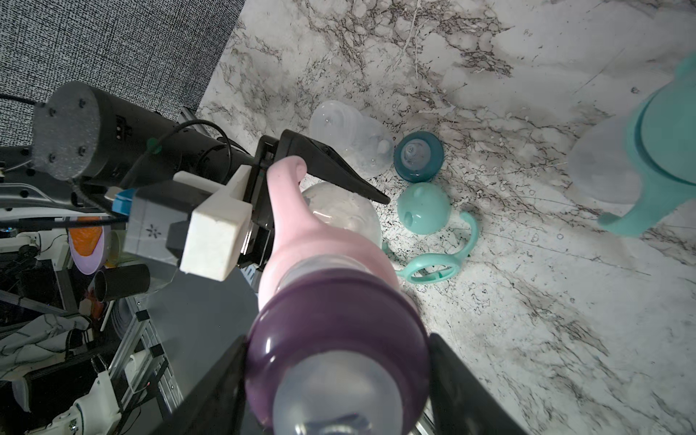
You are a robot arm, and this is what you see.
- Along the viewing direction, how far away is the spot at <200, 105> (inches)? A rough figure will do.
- The spot at <200, 105> sits about 24 in away.
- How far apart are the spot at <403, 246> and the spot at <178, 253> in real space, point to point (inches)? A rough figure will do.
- Close to 12 in.
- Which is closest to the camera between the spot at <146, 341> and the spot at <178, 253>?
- Pretty sure it's the spot at <178, 253>.
